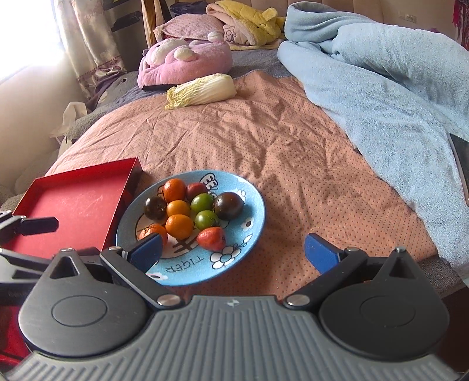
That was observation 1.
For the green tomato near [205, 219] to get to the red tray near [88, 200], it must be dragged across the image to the left.
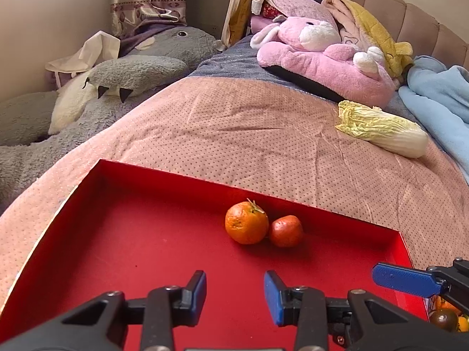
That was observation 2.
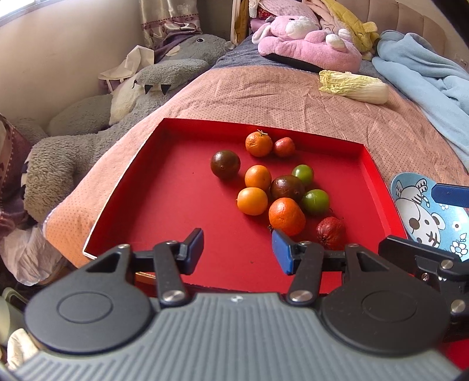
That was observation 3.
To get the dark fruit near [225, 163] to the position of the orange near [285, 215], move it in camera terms 6.0 centimeters to the right, 5.3 centimeters down and 5.4 centimeters back.
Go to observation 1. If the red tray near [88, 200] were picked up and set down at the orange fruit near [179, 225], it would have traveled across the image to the right.
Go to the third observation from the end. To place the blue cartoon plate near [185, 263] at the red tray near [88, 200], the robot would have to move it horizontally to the left in the image.
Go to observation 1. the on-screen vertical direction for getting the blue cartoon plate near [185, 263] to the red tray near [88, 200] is up
